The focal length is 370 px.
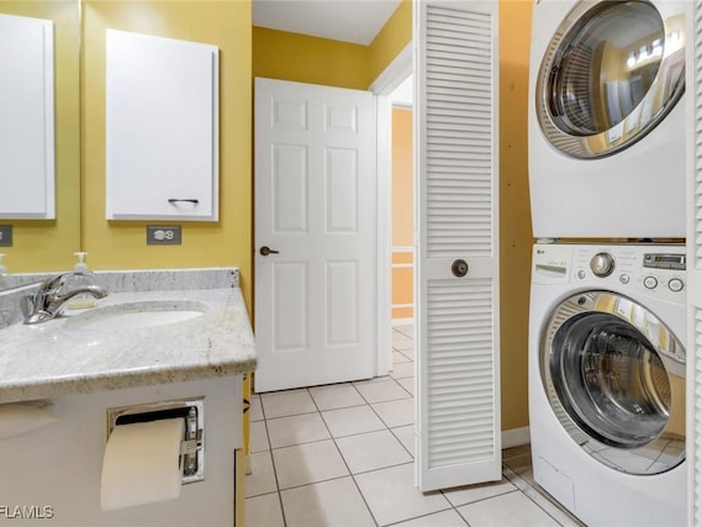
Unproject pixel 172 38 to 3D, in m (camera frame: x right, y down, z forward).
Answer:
(-0.68, -0.86, 1.42)

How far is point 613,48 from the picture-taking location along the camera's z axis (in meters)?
1.08

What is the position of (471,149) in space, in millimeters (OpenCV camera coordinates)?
(475, -445, 1421)

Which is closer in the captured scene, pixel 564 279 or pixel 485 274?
pixel 564 279

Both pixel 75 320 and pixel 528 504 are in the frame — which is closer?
pixel 75 320

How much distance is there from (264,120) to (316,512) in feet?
6.93

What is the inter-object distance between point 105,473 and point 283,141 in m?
2.11

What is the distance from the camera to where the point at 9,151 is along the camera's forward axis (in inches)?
38.8

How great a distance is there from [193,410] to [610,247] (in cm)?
117

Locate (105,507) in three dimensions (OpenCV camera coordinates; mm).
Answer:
(-387, 386, 594)

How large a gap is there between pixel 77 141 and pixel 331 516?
158 cm

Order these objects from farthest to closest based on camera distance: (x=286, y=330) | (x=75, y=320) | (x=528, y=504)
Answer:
(x=286, y=330)
(x=528, y=504)
(x=75, y=320)

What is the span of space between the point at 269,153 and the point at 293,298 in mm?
946

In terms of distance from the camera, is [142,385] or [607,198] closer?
[142,385]

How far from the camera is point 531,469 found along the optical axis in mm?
1551

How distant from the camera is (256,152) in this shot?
235 cm

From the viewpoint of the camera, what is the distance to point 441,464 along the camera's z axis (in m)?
1.41

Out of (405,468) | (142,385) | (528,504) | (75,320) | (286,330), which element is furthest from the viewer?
(286,330)

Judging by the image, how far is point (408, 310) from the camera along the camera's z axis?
4280mm

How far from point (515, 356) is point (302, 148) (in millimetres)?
1764

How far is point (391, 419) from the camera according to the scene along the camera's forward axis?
2052 mm

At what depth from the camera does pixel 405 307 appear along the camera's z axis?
13.9 feet

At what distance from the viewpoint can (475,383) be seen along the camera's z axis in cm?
143
